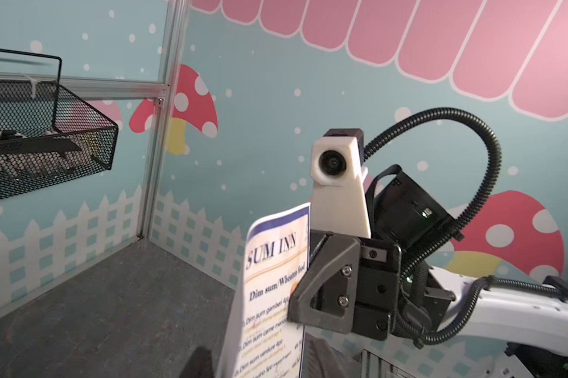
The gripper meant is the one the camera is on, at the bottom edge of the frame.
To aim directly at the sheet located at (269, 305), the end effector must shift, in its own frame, down.
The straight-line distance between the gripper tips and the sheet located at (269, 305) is 0.06 meters.
